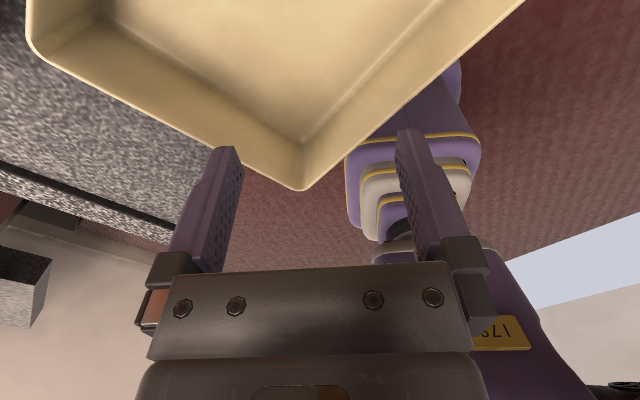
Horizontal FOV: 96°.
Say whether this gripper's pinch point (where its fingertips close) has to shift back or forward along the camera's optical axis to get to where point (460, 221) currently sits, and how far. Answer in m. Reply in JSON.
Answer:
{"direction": "back", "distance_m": 0.042}

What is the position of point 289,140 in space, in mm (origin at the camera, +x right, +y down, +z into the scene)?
(-26, -51, 246)

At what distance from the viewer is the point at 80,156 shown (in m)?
0.28

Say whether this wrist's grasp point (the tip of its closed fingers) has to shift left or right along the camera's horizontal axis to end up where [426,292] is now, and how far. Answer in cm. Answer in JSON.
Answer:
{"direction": "right", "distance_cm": 2.5}

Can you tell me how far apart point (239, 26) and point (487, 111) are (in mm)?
1102

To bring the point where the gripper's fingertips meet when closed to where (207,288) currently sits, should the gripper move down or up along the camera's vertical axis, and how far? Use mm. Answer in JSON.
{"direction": "down", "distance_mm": 43}

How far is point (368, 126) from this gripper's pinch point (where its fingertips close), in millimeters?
66

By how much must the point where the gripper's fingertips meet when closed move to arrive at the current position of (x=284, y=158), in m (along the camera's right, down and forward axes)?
(-0.026, -0.012, 0.101)

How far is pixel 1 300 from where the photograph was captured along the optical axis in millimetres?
954

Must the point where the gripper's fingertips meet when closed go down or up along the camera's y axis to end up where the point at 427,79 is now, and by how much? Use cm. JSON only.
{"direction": "up", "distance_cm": 4.3}

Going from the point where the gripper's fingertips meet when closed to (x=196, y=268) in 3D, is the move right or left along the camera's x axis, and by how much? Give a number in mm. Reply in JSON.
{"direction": "left", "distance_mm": 38}

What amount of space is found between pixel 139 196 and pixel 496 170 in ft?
4.47

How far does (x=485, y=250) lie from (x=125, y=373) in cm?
181.4

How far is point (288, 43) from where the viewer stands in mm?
193

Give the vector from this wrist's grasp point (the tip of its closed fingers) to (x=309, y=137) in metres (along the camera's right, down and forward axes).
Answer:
(-0.007, -0.033, 0.121)

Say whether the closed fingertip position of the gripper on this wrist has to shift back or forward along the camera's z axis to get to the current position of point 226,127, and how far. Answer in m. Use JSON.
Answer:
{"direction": "forward", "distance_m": 0.076}

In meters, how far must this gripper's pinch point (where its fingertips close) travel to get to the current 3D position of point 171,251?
0.07

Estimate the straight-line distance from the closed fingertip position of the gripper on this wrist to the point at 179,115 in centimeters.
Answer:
10.7

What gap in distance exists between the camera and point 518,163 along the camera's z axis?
1.24 metres

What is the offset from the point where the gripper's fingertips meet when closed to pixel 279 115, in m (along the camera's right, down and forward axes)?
(-0.031, -0.047, 0.107)
